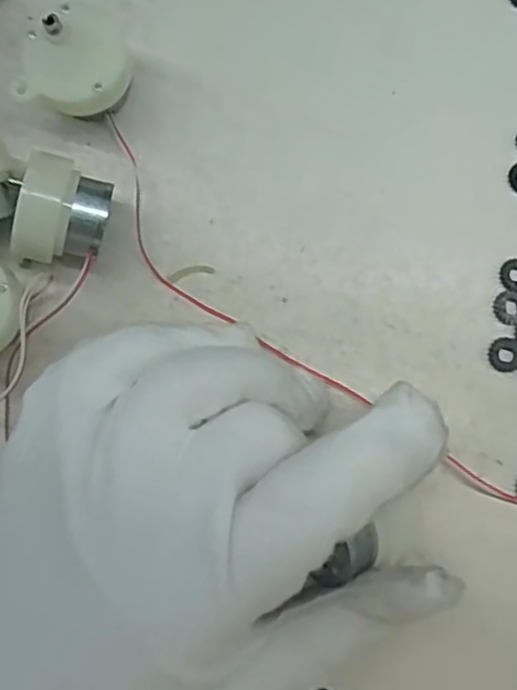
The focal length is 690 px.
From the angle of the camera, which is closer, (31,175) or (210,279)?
(31,175)

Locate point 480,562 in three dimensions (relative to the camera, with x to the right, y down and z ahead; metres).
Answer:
(0.066, 0.064, 0.213)

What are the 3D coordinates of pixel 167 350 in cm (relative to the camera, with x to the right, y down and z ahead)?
(-2.5, 0.1, 19.2)

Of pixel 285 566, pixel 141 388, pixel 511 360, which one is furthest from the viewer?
pixel 511 360

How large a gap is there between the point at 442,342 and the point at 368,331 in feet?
0.076

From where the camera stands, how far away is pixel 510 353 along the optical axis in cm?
21.7

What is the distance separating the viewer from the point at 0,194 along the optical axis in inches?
8.15

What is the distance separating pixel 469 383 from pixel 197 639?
0.367 ft

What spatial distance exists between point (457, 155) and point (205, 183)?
0.083 m

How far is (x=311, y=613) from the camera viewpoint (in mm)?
182

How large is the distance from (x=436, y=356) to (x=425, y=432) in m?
0.042

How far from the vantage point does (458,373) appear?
21.8cm

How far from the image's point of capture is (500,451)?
216mm

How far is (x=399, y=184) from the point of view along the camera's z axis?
22.3 cm

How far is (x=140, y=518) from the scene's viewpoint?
16.6 cm

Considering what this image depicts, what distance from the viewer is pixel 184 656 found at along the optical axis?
0.160m

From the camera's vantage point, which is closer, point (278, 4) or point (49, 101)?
point (49, 101)

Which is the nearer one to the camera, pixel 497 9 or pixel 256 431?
pixel 256 431

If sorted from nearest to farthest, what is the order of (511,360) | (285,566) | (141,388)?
(285,566) → (141,388) → (511,360)

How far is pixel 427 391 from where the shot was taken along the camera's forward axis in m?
0.219

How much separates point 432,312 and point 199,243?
7.7cm

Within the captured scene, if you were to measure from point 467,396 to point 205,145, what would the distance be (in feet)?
0.383

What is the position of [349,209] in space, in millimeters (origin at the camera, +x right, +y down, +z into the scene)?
(30, -44, 222)
